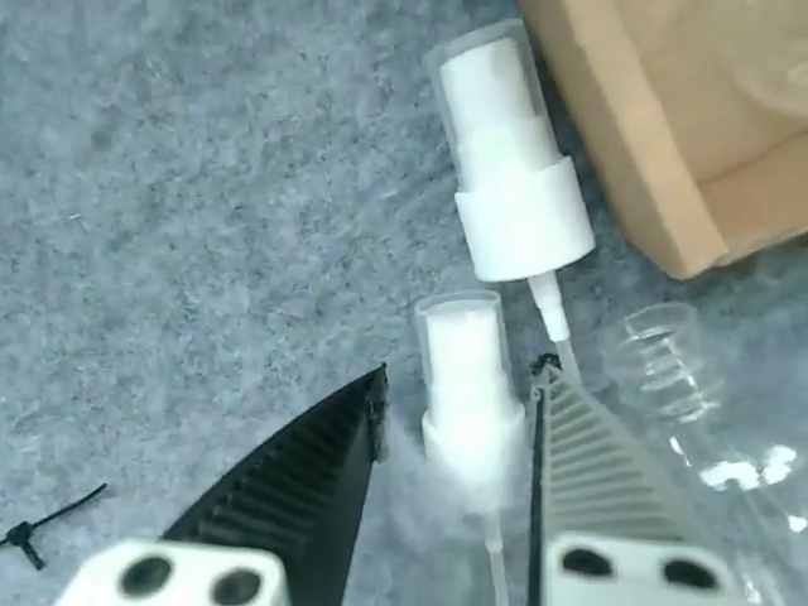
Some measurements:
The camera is 11.9 cm above the work surface.
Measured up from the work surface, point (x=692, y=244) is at 4.3 cm.
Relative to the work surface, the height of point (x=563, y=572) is 6.1 cm.
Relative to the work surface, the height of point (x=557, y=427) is 2.9 cm.
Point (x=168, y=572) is 6.2 cm above the work surface.
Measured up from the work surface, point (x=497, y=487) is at 1.9 cm.
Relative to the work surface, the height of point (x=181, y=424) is 0.0 cm.
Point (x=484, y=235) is 1.8 cm above the work surface.
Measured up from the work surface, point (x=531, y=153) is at 1.9 cm.
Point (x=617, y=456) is 3.8 cm above the work surface.
